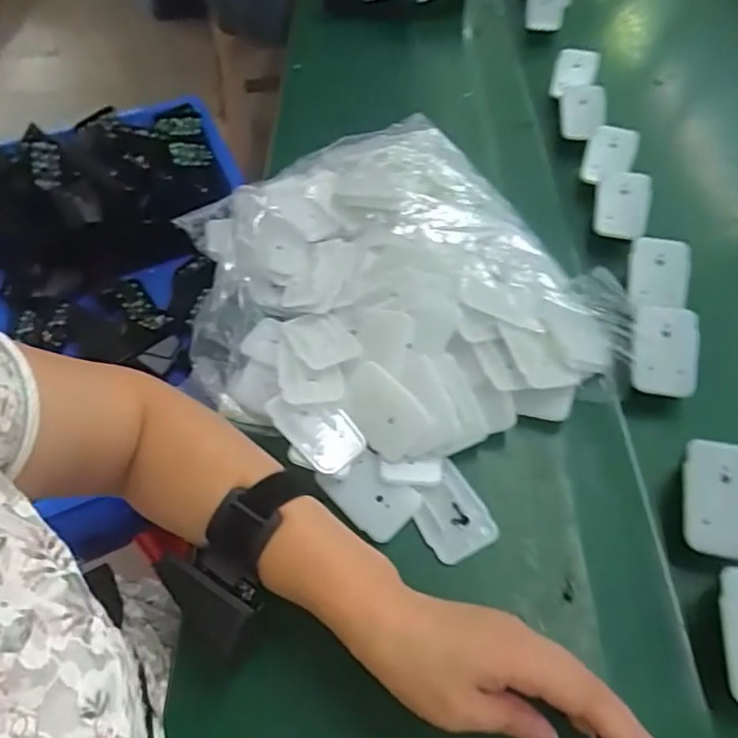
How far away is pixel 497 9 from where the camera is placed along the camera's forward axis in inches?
27.23

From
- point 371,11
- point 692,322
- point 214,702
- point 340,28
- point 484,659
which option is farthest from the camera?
point 340,28

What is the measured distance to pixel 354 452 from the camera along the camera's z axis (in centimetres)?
38.2

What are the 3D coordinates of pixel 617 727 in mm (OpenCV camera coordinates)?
(113, 162, 249)

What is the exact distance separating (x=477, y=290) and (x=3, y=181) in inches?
27.45

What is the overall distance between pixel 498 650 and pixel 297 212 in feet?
1.18

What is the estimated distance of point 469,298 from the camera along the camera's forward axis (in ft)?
1.36

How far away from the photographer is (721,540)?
332 mm

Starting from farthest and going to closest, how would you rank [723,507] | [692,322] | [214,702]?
[692,322] → [723,507] → [214,702]

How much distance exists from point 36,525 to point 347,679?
0.19m

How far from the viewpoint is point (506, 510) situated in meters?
0.37

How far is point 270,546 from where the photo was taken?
296 mm

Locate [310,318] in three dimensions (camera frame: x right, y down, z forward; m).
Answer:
(-0.047, -0.040, 0.441)

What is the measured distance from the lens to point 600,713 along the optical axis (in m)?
0.25

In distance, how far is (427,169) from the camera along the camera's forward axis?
473 millimetres

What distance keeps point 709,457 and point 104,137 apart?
31.52 inches

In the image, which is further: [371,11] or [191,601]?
[371,11]

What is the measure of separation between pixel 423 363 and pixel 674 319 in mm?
184

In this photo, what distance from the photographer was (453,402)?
0.39m

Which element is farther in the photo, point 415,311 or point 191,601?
point 415,311

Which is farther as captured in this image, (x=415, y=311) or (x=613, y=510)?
(x=415, y=311)

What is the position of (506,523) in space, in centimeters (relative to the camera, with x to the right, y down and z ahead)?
(9.0, 10.1, 36.1)

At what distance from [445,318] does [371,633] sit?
228 millimetres
